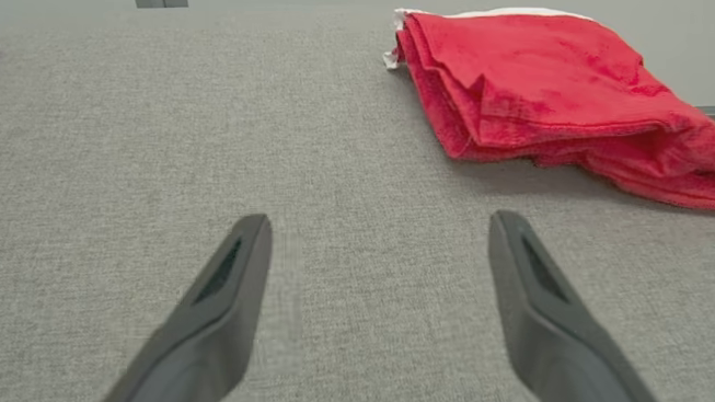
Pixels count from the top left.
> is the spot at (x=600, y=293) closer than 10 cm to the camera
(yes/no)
no
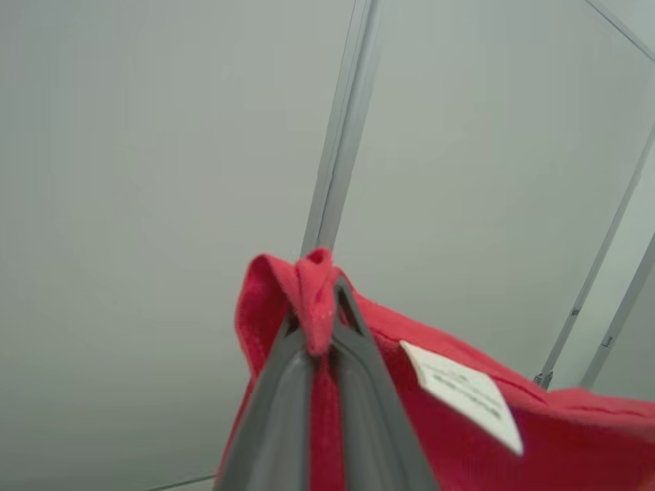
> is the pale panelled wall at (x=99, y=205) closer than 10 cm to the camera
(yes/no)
no
